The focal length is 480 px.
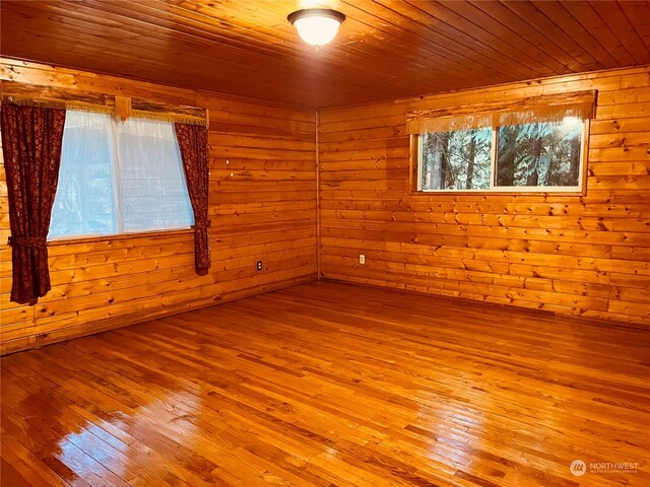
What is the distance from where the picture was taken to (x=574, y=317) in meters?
4.52

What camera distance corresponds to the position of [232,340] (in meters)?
4.00

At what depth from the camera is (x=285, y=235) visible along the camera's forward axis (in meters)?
5.96

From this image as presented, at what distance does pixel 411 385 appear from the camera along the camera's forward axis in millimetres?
3068

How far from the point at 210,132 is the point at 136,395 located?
292 cm

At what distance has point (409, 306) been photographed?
4984mm

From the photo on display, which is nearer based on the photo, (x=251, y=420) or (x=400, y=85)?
(x=251, y=420)

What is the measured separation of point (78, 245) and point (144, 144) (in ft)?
3.58

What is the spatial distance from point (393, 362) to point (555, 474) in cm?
144

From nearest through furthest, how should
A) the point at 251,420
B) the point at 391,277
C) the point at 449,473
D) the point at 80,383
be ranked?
the point at 449,473, the point at 251,420, the point at 80,383, the point at 391,277

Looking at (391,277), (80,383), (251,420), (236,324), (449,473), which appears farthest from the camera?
(391,277)

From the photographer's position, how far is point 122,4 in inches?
98.6

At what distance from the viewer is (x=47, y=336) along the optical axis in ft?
12.7

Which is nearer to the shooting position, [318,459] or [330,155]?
[318,459]

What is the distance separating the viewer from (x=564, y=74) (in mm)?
4270

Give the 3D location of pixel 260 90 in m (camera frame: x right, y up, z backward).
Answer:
(-0.67, 1.58, -4.93)

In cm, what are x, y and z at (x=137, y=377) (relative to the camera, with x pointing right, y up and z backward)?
(-127, -91, -323)

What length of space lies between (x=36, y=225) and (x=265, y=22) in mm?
2380

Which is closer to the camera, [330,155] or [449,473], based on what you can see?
[449,473]

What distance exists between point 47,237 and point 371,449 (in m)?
3.05

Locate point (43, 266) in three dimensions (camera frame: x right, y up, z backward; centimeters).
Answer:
(-220, -18, -373)

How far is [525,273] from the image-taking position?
476 cm

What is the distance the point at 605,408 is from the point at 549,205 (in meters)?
2.31
